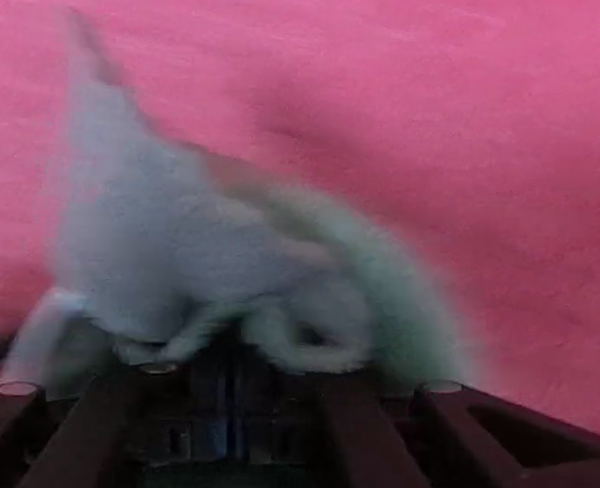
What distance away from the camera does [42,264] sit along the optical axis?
0.207 metres

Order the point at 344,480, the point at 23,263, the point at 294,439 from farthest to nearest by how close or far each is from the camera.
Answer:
the point at 23,263
the point at 294,439
the point at 344,480

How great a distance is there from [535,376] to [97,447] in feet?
0.572

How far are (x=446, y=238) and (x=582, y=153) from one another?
0.215 ft

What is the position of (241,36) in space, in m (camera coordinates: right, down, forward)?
(-0.020, -0.075, 0.229)

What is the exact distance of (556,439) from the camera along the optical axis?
0.254 feet

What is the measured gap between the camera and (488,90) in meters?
0.231

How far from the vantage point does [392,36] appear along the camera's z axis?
23.3 centimetres

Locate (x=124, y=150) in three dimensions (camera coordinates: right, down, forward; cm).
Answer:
(-2.7, -1.4, 9.7)

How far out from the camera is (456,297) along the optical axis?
0.215 metres

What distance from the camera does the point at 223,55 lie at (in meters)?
0.226

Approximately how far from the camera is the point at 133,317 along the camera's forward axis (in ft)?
0.326

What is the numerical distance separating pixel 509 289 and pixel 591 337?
37mm

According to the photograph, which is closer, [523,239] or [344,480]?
[344,480]

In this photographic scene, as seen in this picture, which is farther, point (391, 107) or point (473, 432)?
point (391, 107)

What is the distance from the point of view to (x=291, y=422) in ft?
0.299

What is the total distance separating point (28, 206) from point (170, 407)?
14.1 centimetres
